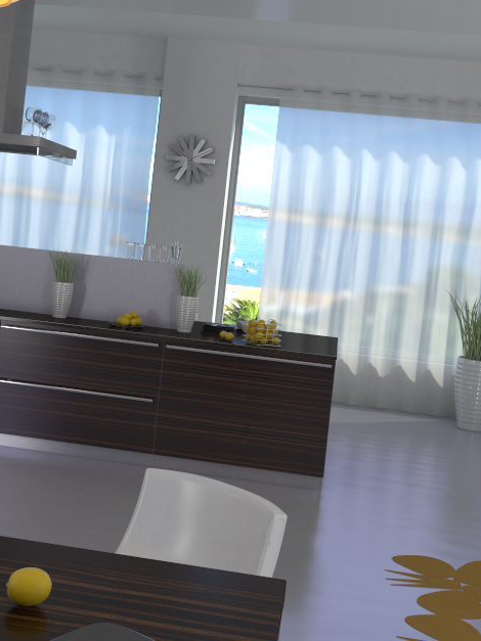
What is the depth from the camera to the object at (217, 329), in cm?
645.2
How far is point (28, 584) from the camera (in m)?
1.664
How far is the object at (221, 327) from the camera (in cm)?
645.2
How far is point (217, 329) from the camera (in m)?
6.443
